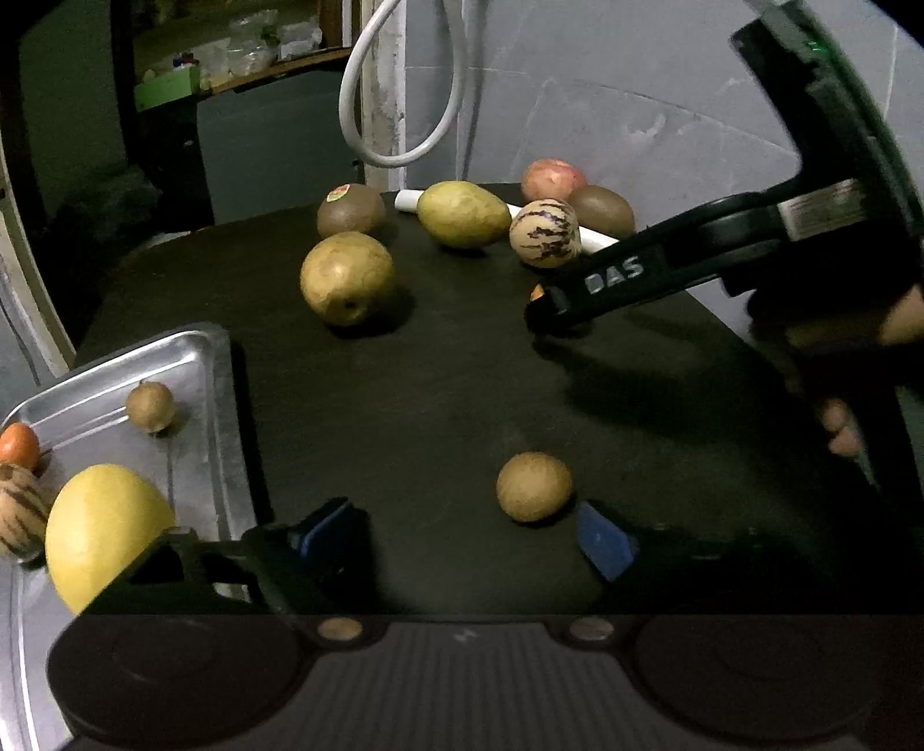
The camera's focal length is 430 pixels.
Does the potato-like fruit at (534,483) have a width larger than 70 mm?
1) Yes 2) No

2

How far is the small brown fruit at (149,405) from where the picture was taken?
1) 106 mm 2) 167 mm

2

Which object lies further away from the lens, the large yellow fruit at (107,515) or the potato-like fruit at (534,483)?
1) the potato-like fruit 2) the large yellow fruit

1

